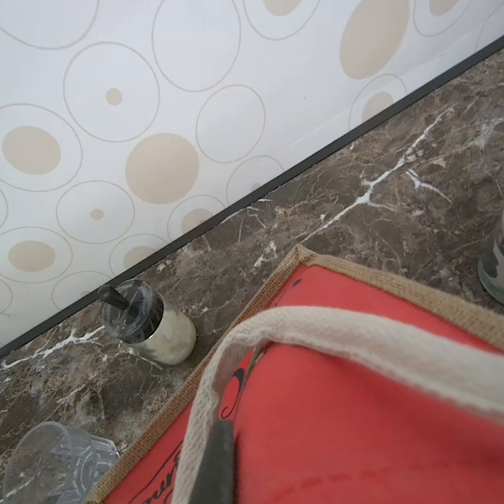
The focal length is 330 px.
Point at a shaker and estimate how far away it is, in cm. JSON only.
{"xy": [141, 317], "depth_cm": 33.5}
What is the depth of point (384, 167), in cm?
45.1
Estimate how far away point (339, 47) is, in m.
0.435
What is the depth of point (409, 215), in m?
0.406
